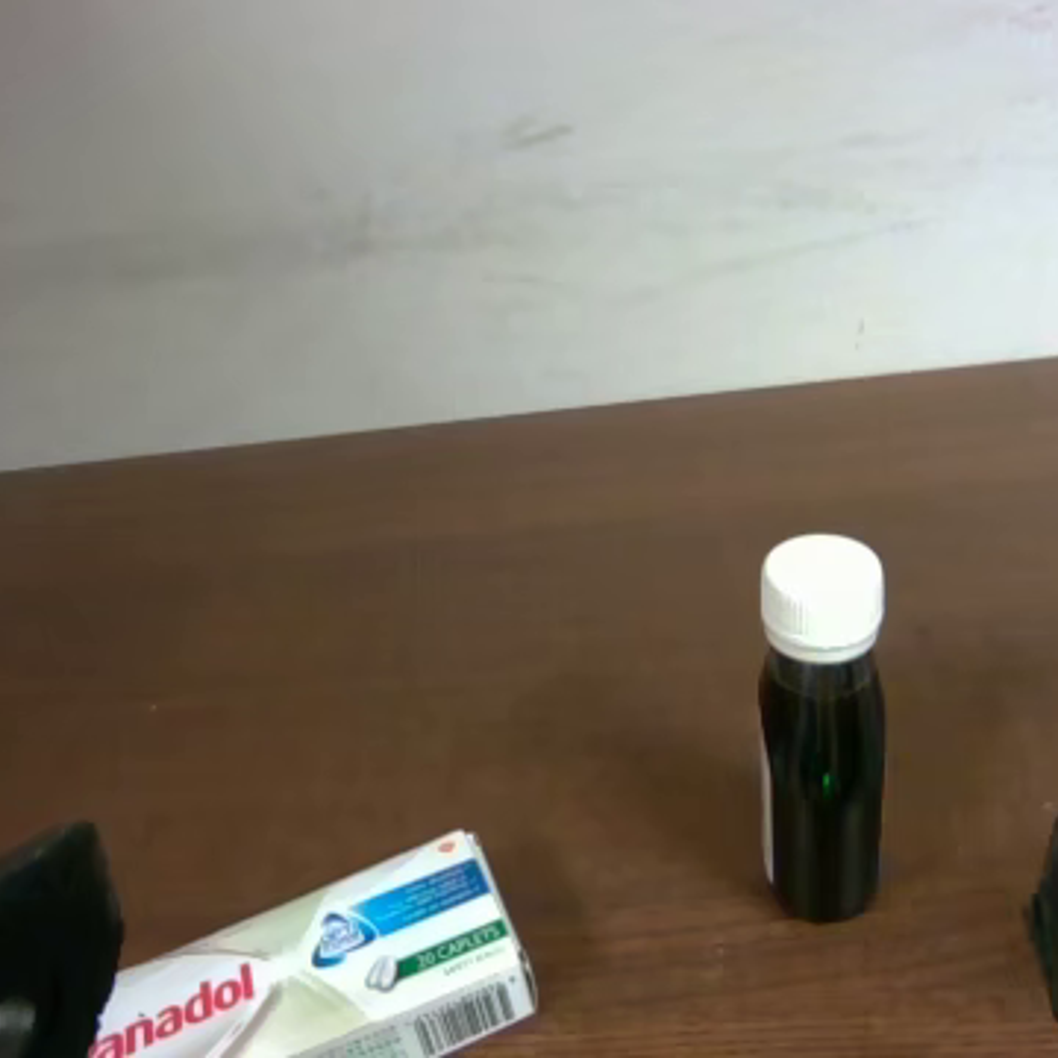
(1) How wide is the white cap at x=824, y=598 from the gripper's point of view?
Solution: About 2.9 centimetres.
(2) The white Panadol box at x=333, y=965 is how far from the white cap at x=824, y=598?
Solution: About 16.1 centimetres.
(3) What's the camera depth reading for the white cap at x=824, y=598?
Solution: About 23.3 centimetres.
